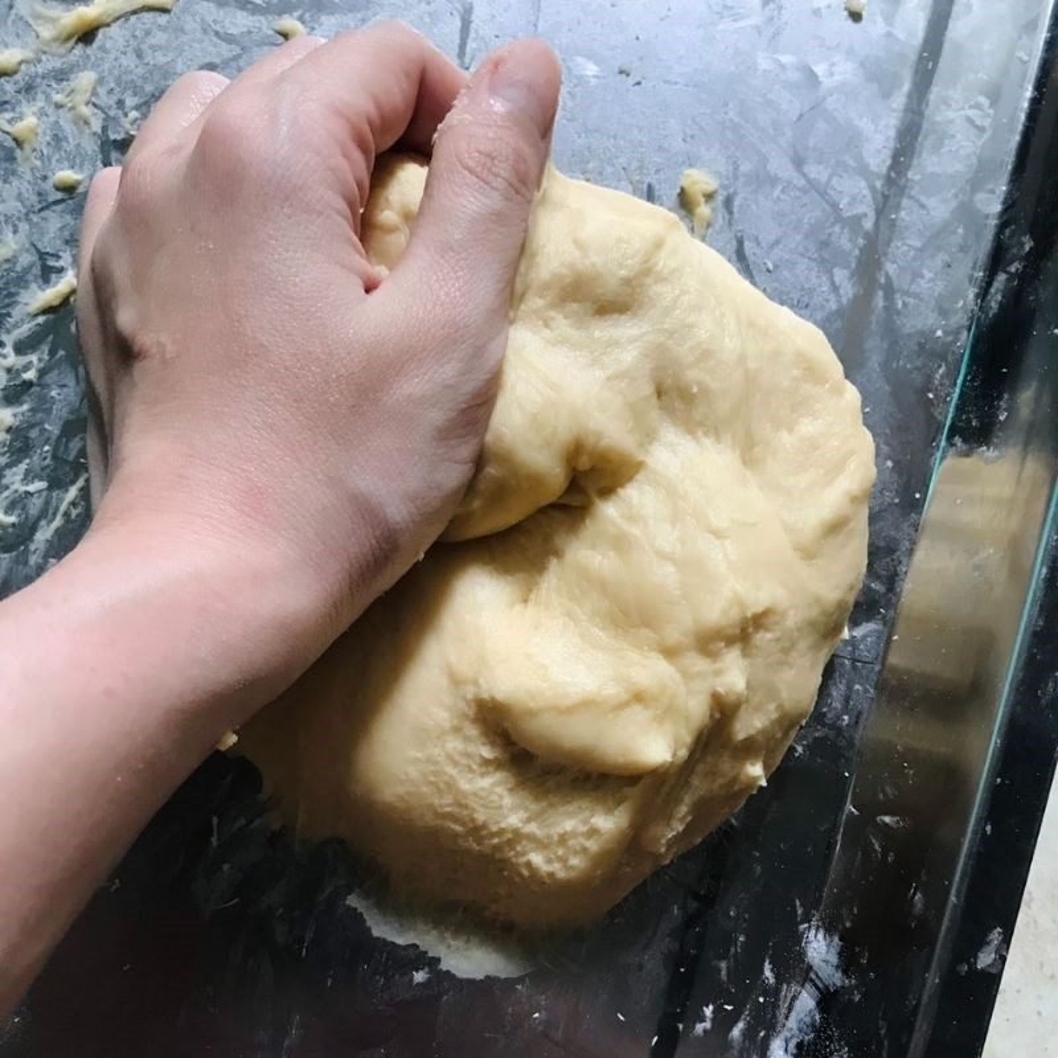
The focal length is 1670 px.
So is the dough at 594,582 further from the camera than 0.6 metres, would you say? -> No
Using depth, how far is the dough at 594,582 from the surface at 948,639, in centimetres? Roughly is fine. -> I'd say 13 centimetres.
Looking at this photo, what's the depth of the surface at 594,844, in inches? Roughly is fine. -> The depth is 15 inches.
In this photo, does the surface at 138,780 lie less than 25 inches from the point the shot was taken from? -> Yes
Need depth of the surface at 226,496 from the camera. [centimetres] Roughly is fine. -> That's 34 centimetres.
